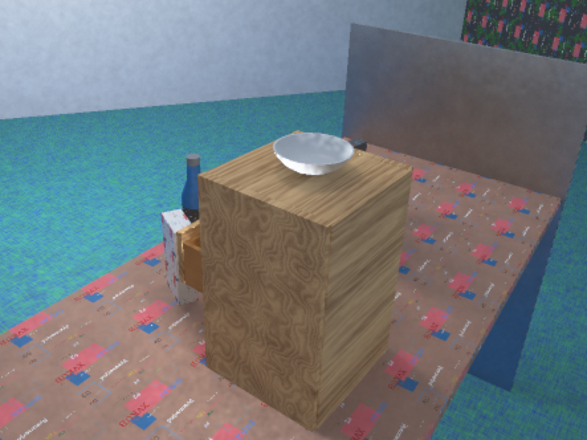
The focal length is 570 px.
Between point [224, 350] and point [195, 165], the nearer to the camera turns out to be point [224, 350].
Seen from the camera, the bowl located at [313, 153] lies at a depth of 36.5 inches.
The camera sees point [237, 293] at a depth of 35.7 inches.
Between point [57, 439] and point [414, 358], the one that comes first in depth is point [57, 439].
